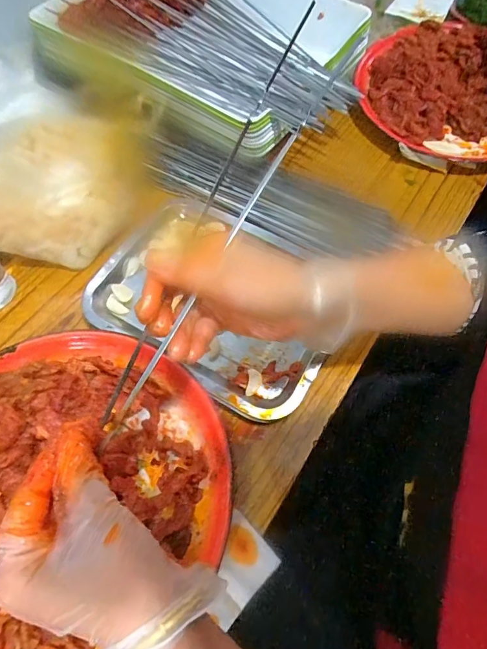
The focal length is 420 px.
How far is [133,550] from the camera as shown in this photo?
0.229 metres

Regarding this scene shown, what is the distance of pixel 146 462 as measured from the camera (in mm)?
397

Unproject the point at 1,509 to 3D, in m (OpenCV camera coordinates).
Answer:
(-0.175, 0.134, 0.327)

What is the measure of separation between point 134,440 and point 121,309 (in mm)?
140

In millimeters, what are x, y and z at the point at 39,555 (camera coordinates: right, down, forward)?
(-101, 114, 224)

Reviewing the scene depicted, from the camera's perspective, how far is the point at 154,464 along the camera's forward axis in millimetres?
396

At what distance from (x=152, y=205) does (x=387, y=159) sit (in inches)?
12.80

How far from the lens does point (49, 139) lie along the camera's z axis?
0.518 meters

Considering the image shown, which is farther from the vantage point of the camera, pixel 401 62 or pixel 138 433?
pixel 401 62

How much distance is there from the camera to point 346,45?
22.09 inches

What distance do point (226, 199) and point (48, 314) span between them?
246mm

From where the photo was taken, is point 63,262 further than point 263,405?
Yes

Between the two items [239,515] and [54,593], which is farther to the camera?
[239,515]

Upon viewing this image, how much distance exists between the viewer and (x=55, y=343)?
42.9 centimetres

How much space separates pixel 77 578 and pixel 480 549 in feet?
0.694

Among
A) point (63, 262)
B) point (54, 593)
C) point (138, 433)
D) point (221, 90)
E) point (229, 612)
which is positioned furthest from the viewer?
point (221, 90)

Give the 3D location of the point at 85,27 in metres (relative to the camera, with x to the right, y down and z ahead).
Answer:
(-0.200, -0.379, 0.526)

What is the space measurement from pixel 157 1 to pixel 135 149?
0.228 m

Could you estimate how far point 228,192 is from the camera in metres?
0.532

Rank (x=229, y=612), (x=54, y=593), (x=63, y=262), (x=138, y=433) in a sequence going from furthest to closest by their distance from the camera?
(x=63, y=262)
(x=138, y=433)
(x=229, y=612)
(x=54, y=593)

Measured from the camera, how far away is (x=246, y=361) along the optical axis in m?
0.431

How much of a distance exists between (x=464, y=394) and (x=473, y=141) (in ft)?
1.190

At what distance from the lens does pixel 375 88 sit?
1.904ft
